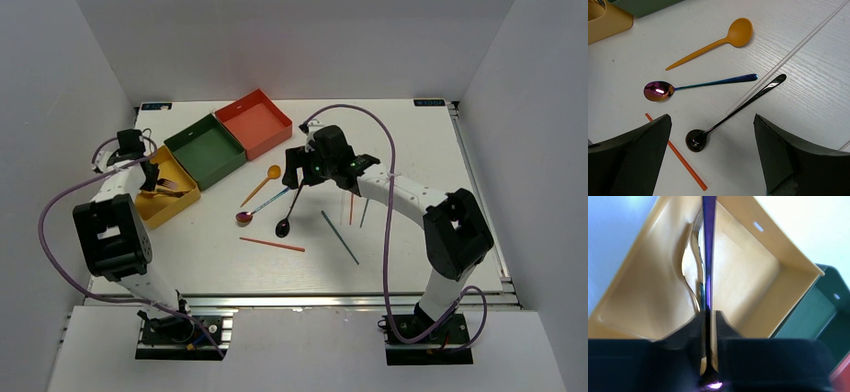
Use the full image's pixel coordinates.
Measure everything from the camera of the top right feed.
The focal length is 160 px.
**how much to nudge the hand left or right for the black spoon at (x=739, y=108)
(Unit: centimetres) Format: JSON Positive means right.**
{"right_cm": 3.9}

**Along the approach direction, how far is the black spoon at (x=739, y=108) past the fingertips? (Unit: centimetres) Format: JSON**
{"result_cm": 7.4}

